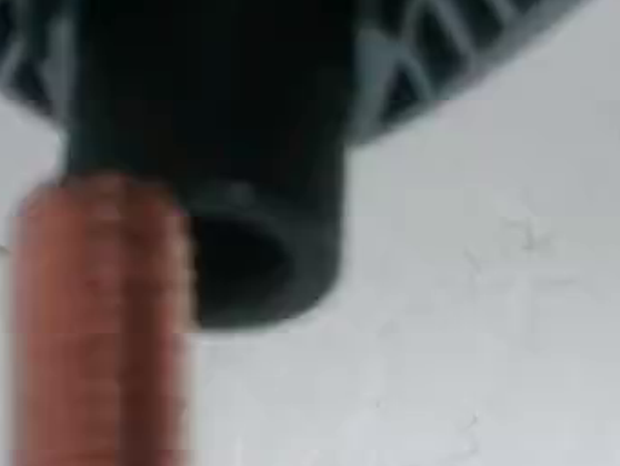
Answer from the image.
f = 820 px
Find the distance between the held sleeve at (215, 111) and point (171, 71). 5 mm
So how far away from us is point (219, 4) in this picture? 76 mm
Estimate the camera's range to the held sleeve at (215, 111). 74 mm
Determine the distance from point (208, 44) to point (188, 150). 10 mm
